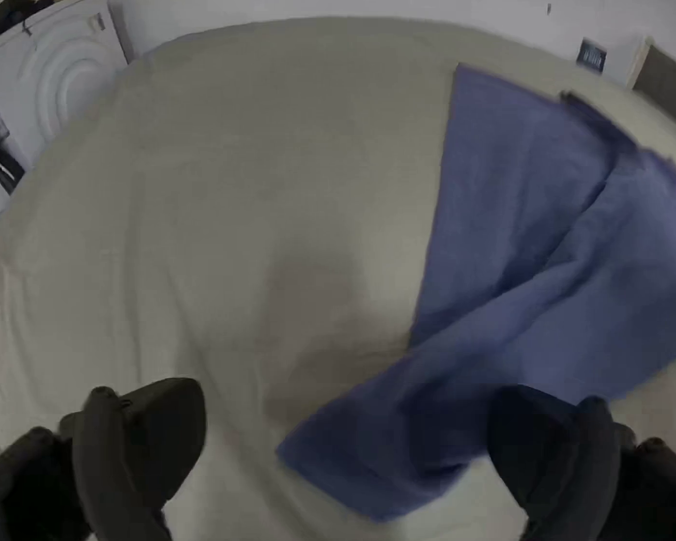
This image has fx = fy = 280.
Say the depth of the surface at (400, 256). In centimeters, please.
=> Approximately 15.4 cm
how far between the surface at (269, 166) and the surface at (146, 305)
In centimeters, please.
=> Approximately 13.2 cm
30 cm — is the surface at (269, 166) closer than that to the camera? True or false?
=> True
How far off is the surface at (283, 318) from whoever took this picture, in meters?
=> Approximately 0.141 m
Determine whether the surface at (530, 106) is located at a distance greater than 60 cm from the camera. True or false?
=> False
